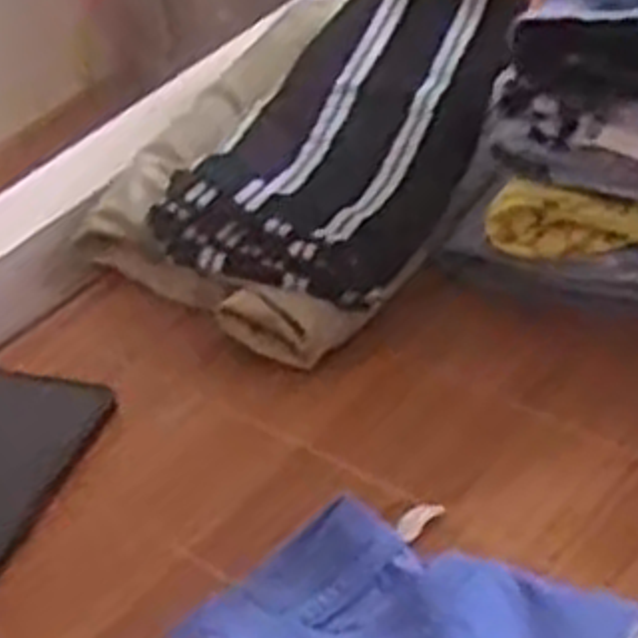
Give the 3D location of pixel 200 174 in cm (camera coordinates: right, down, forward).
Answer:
(-5.7, -7.0, 68.1)

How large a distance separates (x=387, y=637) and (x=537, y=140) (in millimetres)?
219

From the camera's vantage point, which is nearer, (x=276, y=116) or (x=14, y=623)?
(x=14, y=623)

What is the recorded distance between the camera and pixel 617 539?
543mm

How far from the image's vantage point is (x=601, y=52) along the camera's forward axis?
53.9cm

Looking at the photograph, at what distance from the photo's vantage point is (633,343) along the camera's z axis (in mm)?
617

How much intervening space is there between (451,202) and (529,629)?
24.7 centimetres

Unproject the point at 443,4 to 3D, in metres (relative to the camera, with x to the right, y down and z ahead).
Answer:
(0.067, -0.168, 0.748)

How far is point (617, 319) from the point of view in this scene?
2.049 feet

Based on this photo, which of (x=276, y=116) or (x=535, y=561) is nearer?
(x=535, y=561)

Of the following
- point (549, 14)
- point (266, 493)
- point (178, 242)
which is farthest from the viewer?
point (178, 242)

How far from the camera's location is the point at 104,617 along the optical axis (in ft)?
1.804

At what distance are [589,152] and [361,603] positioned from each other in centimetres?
20.6

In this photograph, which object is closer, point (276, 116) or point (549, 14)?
point (549, 14)

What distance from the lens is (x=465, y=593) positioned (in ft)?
1.690

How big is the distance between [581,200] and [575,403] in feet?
0.294

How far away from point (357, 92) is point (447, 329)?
151mm

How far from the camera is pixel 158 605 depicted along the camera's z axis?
21.73 inches

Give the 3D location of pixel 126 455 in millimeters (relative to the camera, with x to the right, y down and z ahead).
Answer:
(-83, 59, 614)

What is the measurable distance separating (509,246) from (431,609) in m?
0.188

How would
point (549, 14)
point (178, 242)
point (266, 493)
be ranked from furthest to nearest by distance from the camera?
point (178, 242), point (266, 493), point (549, 14)

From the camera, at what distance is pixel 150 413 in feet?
2.074

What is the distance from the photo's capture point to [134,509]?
591mm
